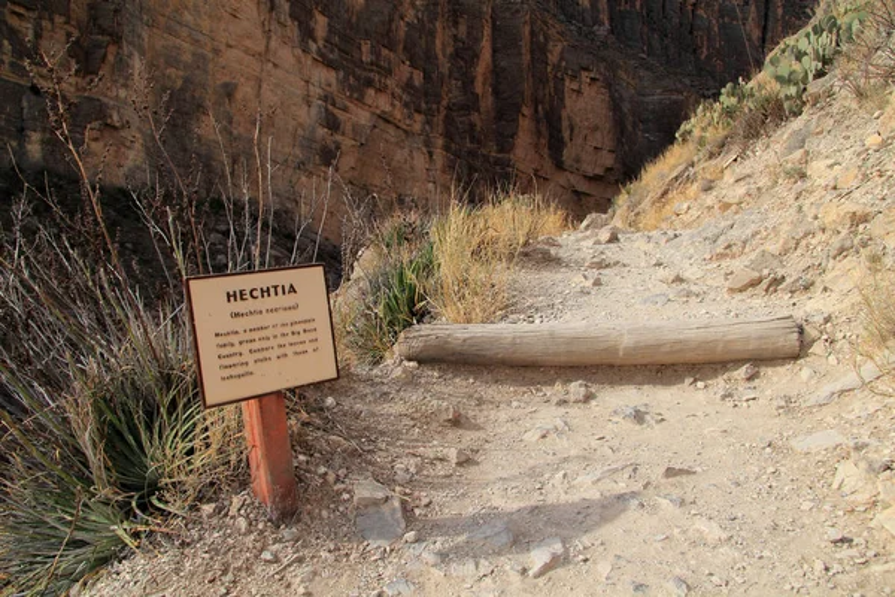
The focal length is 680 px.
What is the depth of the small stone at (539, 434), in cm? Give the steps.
Opposite edges: (522, 439), (555, 428)
Actual size ≈ 20.2 cm
Size in the image = √((555 - 522)² + (439 - 428)²) = 35 px
Depth = focal length × actual size / size in the image = 680 × 20.2 / 35 = 392.5 cm
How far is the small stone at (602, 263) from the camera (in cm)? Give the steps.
Opposite edges: (585, 264), (620, 262)
Actual size ≈ 37.2 cm
Size in the image = √((620 - 585)² + (264 - 262)²) = 35 px
Depth = focal length × actual size / size in the image = 680 × 37.2 / 35 = 722.7 cm
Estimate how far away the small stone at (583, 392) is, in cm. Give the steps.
Opposite edges: (568, 392), (594, 392)
Actual size ≈ 16.8 cm
Size in the image = 594 - 568 = 26 px
Depth = focal length × actual size / size in the image = 680 × 16.8 / 26 = 439.4 cm
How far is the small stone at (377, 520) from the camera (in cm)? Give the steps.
Opposite edges: (355, 522), (406, 522)
Actual size ≈ 23.0 cm
Size in the image = 406 - 355 = 51 px
Depth = focal length × actual size / size in the image = 680 × 23.0 / 51 = 306.7 cm
